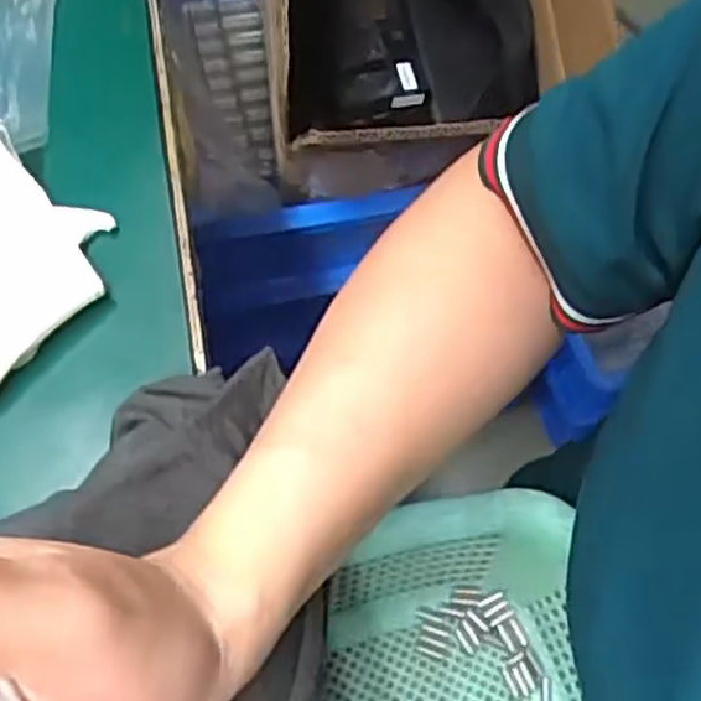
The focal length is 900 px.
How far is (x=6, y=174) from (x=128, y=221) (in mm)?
44

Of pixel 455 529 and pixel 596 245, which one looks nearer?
pixel 596 245

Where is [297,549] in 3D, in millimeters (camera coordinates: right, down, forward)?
(-14, 54, 252)

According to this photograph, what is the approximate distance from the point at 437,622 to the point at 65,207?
0.24 meters

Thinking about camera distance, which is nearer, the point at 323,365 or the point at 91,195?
the point at 323,365

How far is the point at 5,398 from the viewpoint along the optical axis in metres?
0.32

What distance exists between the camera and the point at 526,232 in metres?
0.30

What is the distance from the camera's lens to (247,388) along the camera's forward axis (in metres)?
0.32

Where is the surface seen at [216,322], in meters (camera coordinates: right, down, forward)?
(-0.099, -0.021, 0.676)

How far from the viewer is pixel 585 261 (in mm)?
285

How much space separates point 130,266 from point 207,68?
387mm

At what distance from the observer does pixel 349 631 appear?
1.350ft

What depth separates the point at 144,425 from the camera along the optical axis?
297 mm

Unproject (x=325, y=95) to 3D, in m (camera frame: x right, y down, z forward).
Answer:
(-0.018, -0.182, 0.633)

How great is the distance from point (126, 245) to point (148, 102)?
2.50 inches

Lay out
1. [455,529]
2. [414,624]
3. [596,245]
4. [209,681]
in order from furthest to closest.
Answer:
1. [414,624]
2. [455,529]
3. [596,245]
4. [209,681]

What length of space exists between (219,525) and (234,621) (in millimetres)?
30

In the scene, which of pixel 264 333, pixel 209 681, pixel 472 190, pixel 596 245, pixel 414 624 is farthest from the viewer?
pixel 264 333

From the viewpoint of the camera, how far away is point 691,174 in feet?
0.81

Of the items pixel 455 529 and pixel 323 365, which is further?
pixel 455 529

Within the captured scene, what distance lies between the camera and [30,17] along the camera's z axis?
371 millimetres

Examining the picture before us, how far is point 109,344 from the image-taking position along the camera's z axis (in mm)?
322
